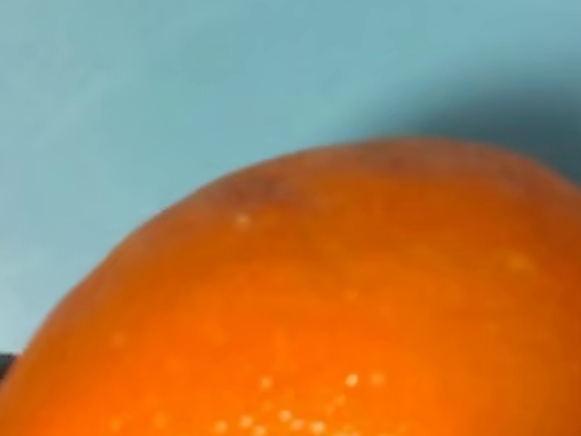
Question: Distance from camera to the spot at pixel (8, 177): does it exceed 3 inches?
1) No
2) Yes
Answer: 2)

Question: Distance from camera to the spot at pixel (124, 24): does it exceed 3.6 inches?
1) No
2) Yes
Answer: 2)

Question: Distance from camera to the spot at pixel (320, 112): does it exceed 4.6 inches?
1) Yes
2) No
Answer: 1)

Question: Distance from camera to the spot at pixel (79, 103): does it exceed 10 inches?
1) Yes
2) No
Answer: 2)

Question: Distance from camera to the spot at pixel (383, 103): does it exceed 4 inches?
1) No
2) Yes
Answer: 2)

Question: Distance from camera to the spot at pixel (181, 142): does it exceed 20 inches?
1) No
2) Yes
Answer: 1)

